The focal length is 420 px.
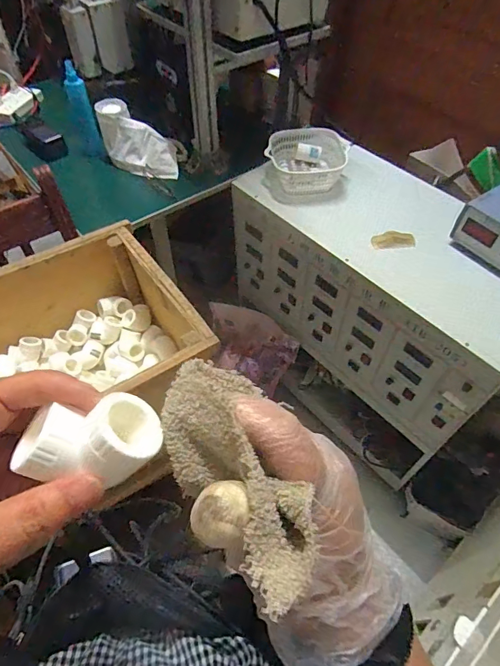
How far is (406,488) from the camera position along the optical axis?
4.187ft

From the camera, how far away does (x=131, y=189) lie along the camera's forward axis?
1058mm

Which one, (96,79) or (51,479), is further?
(96,79)

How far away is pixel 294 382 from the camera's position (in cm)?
146.5

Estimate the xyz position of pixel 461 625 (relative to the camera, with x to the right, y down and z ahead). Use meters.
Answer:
(0.332, 0.460, 0.666)

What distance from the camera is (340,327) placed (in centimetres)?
100.4

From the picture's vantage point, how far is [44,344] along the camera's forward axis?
0.73 metres

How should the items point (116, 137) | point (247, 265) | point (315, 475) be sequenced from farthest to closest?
point (247, 265)
point (116, 137)
point (315, 475)

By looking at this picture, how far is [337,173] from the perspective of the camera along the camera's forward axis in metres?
0.99

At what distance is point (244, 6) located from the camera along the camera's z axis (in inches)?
32.11

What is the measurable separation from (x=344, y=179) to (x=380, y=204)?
0.350 ft

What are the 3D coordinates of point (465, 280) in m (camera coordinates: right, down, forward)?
(0.430, -0.105, 0.845)

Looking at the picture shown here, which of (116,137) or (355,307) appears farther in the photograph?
(116,137)

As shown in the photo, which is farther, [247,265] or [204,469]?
[247,265]

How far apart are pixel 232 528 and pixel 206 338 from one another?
419 mm

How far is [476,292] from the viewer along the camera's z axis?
2.735 ft

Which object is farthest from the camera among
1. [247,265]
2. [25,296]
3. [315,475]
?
[247,265]

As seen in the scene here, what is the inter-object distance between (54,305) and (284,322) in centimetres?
64.8

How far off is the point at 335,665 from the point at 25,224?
33.31 inches

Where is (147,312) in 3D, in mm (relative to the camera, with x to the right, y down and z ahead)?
(-186, -37, 768)

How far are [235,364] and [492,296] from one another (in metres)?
0.83

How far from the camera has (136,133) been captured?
1.02m

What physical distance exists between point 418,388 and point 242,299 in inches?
24.46
